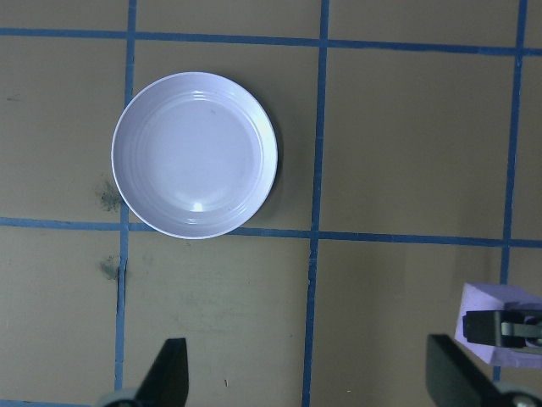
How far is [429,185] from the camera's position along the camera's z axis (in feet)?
1.599

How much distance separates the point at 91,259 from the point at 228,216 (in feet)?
0.602

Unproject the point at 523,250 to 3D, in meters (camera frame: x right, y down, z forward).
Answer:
(0.310, 0.062, 0.488)

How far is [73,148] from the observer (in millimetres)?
492

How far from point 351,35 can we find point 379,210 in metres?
0.220

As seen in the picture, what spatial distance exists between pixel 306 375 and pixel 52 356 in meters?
0.327

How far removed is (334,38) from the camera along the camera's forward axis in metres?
0.485

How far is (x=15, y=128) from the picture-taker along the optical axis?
492 mm

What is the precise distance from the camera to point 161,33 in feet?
1.599

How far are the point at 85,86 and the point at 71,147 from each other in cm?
7.9

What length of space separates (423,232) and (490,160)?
0.122 metres

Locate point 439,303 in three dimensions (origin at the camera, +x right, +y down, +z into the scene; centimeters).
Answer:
(20.6, 12.9, 49.1)

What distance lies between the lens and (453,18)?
0.482 metres

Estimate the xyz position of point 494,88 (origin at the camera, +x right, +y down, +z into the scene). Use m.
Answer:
(0.272, -0.139, 0.484)

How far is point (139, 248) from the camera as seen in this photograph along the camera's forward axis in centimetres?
49.4

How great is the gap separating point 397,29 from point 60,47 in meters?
0.421

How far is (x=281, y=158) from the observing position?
19.25 inches

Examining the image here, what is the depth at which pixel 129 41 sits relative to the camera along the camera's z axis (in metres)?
0.488
